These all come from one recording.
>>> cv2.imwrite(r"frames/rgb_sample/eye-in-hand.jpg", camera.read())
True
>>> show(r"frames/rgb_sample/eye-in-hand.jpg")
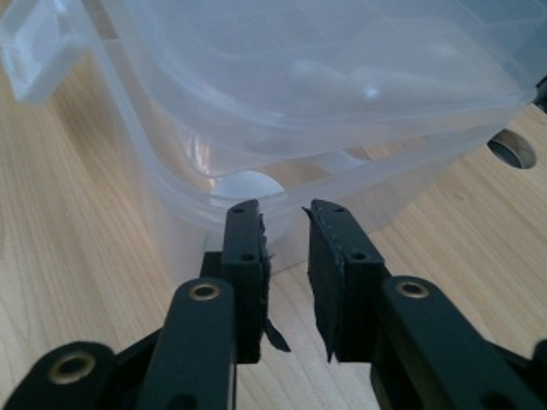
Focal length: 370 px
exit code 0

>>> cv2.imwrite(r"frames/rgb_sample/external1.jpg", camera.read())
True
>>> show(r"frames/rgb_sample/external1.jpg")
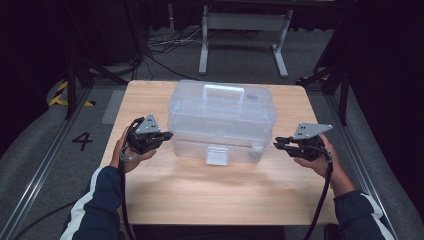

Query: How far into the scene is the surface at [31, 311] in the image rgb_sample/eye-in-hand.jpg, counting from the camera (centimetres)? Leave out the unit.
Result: 18.1
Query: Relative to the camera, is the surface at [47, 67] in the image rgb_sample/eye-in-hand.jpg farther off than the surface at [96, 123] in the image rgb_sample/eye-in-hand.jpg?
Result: No.
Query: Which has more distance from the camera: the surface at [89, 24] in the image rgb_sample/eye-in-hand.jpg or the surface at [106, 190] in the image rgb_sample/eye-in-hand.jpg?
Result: surface at [106, 190] in the image rgb_sample/eye-in-hand.jpg
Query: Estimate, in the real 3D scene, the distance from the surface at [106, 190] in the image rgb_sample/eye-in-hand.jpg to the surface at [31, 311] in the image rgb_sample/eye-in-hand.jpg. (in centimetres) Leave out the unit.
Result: 8.1
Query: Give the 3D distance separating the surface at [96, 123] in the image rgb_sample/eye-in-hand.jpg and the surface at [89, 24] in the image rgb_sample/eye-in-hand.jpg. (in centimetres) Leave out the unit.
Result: 10.1
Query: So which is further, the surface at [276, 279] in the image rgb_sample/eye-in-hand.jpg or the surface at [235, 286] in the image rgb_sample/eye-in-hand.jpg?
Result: surface at [276, 279] in the image rgb_sample/eye-in-hand.jpg
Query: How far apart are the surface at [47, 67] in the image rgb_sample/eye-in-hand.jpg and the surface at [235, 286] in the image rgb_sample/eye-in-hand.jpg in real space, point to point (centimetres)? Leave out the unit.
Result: 16.8
